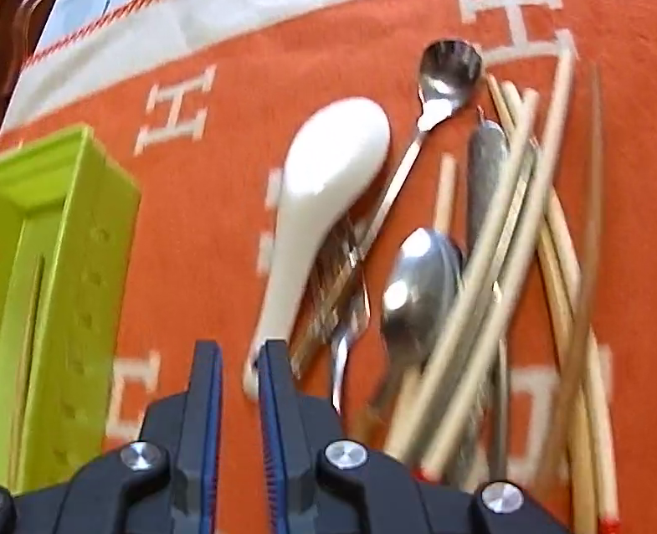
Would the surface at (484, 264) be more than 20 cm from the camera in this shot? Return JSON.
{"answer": false}
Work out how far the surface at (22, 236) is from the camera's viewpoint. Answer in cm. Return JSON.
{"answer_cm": 27.8}
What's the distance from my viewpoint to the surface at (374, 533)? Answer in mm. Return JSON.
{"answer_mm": 68}
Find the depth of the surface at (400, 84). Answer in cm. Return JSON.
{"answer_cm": 19.9}
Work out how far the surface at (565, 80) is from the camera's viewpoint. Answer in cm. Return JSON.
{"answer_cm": 15.8}
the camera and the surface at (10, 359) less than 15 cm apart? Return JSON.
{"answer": false}
